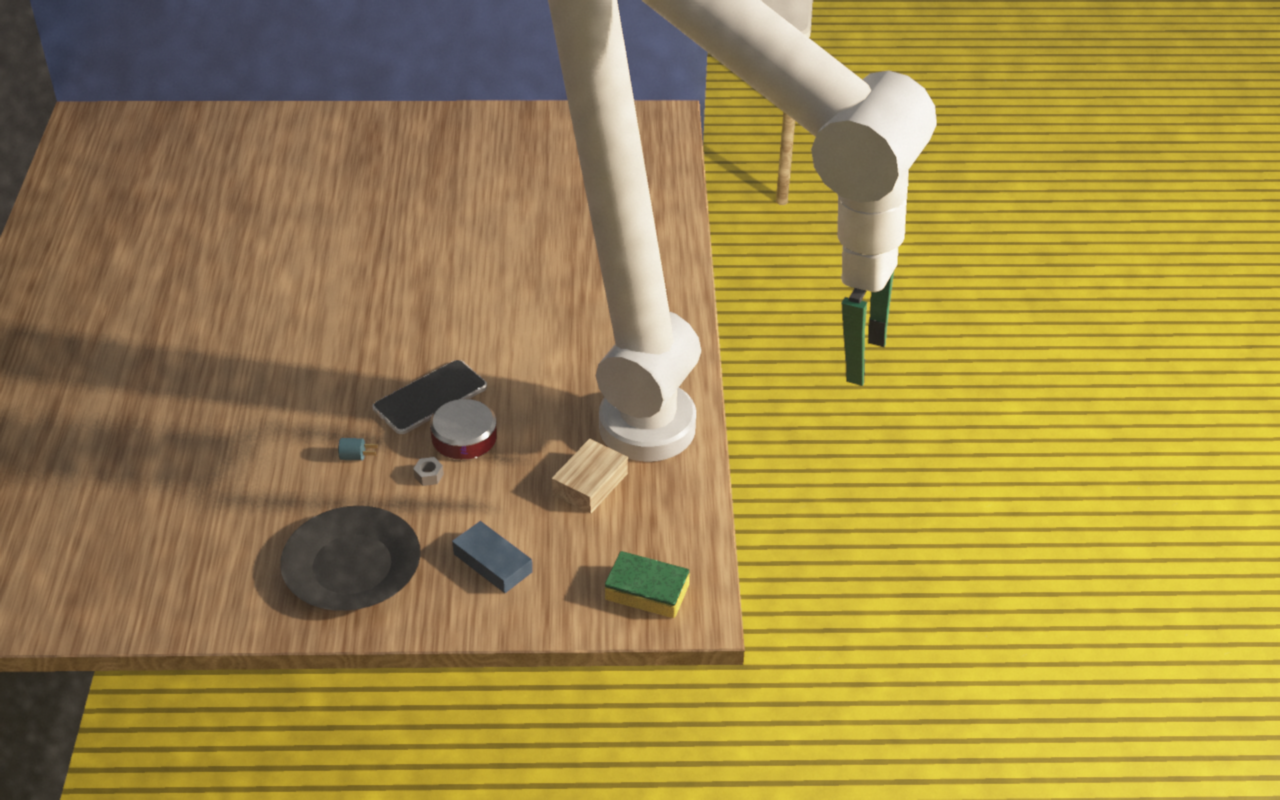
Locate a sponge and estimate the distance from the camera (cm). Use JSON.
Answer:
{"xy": [647, 584], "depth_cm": 195.8}

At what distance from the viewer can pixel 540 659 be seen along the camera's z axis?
1931mm

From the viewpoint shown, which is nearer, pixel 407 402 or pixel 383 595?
pixel 383 595

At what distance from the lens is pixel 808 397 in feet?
11.28

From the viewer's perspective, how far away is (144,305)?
2.36m

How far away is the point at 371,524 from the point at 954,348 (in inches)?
71.89

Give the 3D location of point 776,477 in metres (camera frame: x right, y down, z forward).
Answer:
(0.267, 0.152, 3.271)

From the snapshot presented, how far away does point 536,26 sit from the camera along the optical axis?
8.690 ft

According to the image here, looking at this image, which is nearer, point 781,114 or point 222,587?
point 222,587

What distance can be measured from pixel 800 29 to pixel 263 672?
1766 mm

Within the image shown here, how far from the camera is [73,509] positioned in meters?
2.07

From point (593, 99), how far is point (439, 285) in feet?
2.07

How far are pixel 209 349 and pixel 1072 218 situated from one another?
2.29 meters

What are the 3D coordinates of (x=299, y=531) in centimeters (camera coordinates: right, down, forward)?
(-41.4, 16.0, 202.9)

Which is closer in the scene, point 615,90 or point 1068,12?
point 615,90

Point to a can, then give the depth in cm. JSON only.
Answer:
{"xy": [463, 429], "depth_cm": 213.4}

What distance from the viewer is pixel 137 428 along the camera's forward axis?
217.8 centimetres

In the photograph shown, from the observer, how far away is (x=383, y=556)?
79.45 inches

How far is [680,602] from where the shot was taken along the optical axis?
1.97 metres
